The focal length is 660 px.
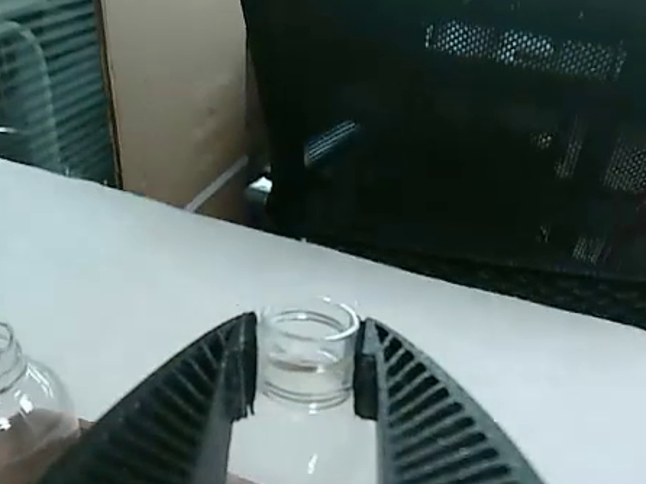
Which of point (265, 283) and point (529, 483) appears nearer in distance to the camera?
point (529, 483)

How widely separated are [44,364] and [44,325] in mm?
38

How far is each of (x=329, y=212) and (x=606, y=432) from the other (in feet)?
1.270

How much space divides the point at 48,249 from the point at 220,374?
38.8cm

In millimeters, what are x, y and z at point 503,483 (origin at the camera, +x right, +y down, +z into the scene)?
(25, 33, 91)

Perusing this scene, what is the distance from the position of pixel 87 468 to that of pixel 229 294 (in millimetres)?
333

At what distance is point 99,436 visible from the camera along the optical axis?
9.8cm

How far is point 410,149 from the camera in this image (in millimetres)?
612

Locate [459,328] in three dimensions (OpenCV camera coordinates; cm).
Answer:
(8.3, 5.3, 40.3)

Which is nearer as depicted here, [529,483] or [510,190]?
[529,483]

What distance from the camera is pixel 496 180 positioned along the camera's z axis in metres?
0.594

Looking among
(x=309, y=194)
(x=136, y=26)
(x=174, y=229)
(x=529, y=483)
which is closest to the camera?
(x=529, y=483)

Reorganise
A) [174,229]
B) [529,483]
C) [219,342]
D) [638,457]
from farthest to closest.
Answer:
[174,229], [638,457], [219,342], [529,483]

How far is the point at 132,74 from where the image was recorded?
1216 millimetres

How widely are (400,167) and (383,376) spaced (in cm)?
51.7

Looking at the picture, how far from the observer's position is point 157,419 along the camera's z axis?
10.3 centimetres

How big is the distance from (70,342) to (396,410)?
312mm

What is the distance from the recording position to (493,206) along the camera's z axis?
23.87 inches

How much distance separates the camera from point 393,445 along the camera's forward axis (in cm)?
10.0

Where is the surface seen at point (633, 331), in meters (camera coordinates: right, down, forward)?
(0.188, 0.054, 0.406)

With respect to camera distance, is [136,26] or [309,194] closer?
[309,194]

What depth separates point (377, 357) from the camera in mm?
127

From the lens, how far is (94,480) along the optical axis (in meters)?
0.089
